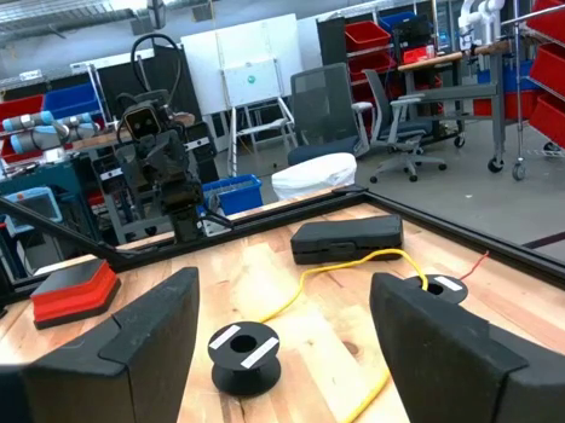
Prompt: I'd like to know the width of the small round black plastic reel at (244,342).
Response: About 2.3 inches.

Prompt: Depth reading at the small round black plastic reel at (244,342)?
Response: About 14.9 inches.

